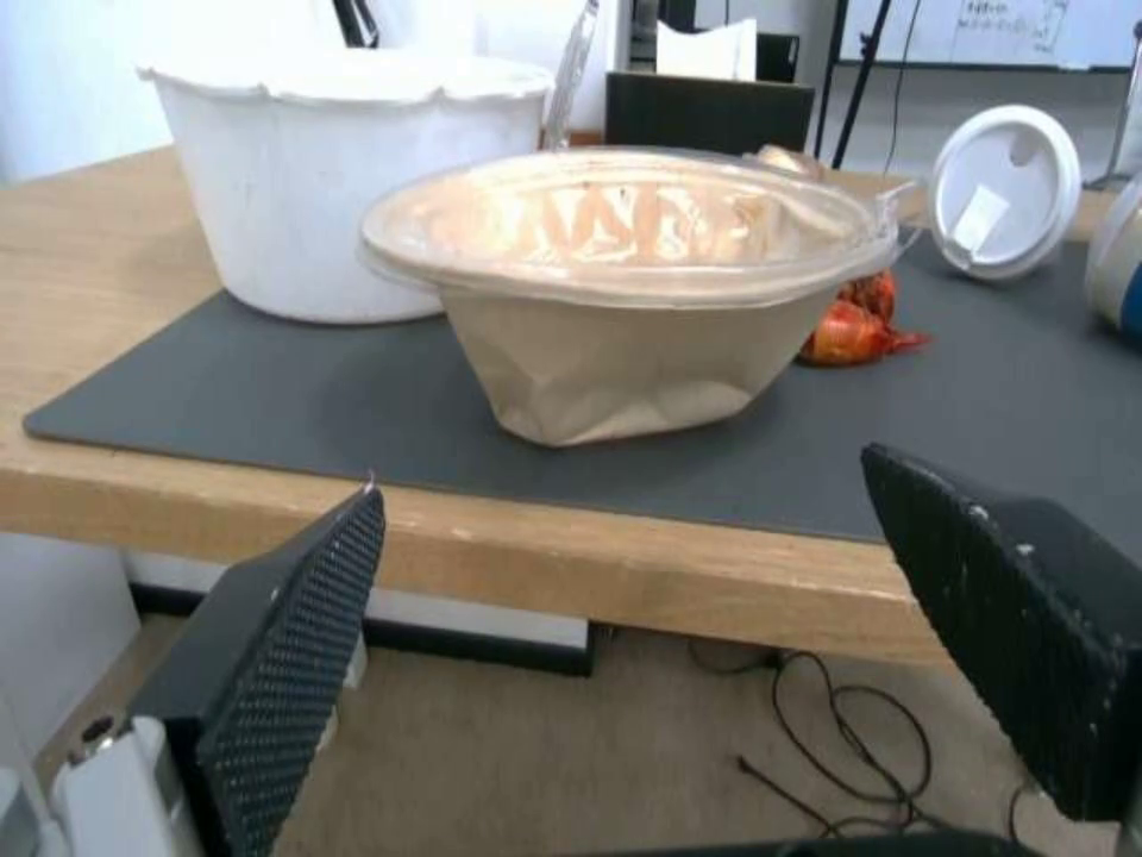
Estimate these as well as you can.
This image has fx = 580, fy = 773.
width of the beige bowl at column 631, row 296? 16.1 cm.
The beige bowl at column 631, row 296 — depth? 16.3 cm.
